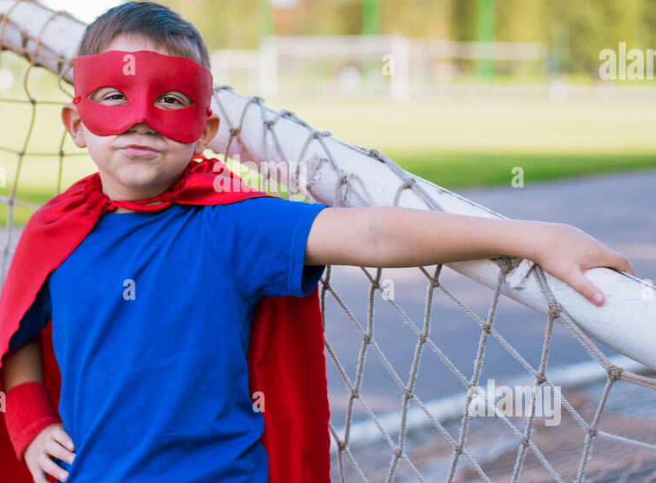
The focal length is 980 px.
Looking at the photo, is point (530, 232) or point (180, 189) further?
point (180, 189)

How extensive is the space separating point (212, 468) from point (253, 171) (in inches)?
28.9

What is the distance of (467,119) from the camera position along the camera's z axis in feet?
92.6

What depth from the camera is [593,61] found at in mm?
54710

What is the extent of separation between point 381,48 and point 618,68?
12879 mm

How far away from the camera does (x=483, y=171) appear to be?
13987mm

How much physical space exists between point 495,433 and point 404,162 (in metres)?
11.1

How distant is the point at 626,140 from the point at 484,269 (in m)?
21.0

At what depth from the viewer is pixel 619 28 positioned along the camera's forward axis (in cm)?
5505

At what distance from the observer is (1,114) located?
27.4m

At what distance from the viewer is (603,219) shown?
33.3ft

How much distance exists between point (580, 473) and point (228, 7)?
5322 cm

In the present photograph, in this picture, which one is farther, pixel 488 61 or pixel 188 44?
pixel 488 61

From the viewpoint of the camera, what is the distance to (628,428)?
4.16 metres

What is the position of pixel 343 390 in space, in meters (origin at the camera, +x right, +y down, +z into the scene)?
(0.07, 0.69, 4.54)

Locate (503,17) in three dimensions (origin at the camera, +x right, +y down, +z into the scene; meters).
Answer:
(9.84, -12.56, 55.60)

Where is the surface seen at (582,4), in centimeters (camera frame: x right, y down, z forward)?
(1424, -1329, 5589)

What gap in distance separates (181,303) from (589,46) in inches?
2230

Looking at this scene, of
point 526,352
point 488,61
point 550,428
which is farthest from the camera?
point 488,61

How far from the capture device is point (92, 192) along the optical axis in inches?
69.7

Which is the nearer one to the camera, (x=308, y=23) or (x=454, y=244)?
(x=454, y=244)

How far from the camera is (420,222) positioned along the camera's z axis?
153 centimetres

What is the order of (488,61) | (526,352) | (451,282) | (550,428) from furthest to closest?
(488,61) > (451,282) > (526,352) > (550,428)
